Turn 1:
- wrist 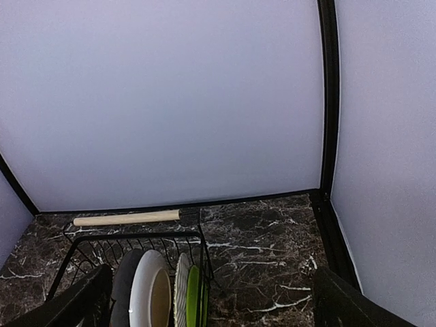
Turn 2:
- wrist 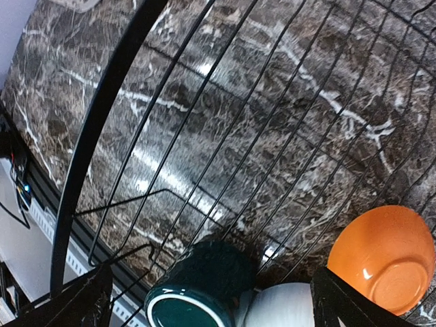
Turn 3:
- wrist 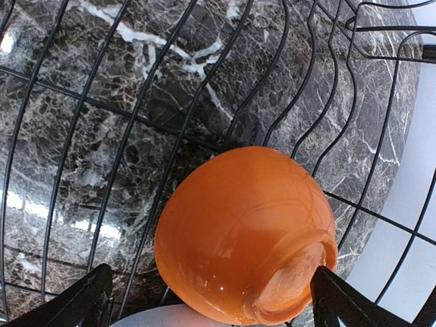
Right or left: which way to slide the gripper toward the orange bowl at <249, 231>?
Right, I think.
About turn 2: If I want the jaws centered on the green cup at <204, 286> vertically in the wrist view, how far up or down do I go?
Estimate: 65 millimetres down.
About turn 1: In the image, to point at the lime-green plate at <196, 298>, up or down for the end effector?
Head down to aim at the lime-green plate at <196, 298>.
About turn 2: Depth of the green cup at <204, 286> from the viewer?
Close to 160 millimetres.
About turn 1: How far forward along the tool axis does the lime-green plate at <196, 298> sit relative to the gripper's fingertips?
About 138 millimetres along the axis.
